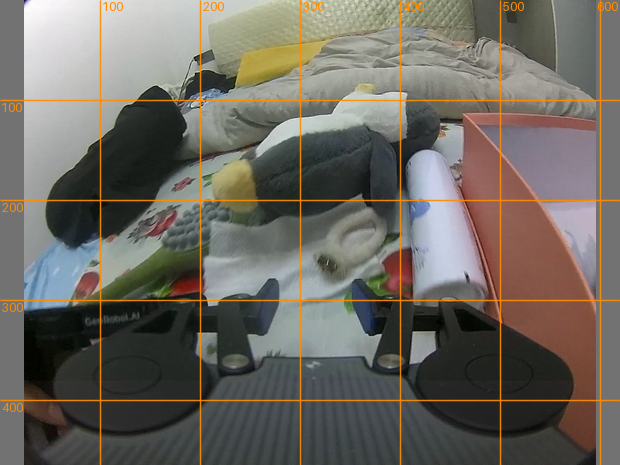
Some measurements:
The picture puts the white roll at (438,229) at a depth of 197 millimeters.
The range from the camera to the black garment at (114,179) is 428 millimeters.
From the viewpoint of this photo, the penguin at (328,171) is 234 millimeters away.
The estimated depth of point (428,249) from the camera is 190 millimeters.
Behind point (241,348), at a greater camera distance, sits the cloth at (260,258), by 216 millimeters.
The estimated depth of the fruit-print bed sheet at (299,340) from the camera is 208 millimeters.
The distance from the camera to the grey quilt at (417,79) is 440 millimeters.
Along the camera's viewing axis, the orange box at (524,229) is 119 millimeters out.
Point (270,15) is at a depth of 1349 millimeters.
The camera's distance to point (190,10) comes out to 1350 millimeters.
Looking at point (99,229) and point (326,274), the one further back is point (99,229).
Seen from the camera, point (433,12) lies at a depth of 1167 millimeters.
